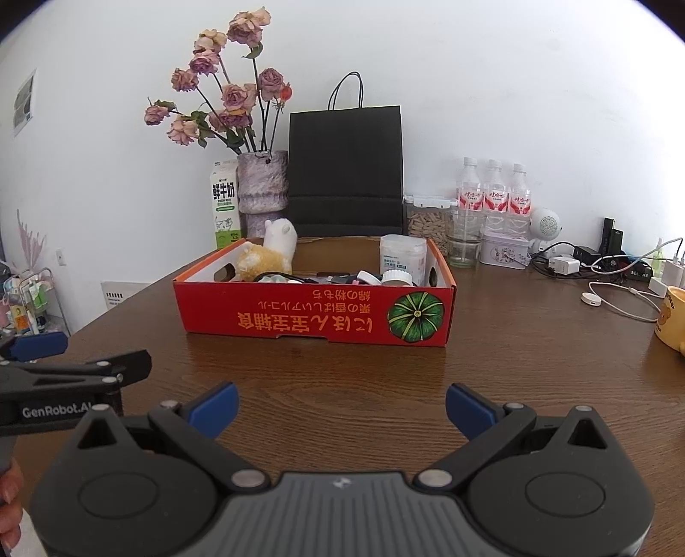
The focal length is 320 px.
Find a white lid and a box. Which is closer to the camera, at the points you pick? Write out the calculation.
White lid: at (396, 275), depth ≈ 38.4 cm
Box: at (405, 316), depth ≈ 32.6 cm
Compare the depths: 32.6 < 38.4
Answer: box
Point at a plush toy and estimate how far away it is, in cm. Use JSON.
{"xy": [274, 256], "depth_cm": 44.8}
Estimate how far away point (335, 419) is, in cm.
24.7
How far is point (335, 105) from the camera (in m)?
0.65
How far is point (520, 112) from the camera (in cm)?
56.7
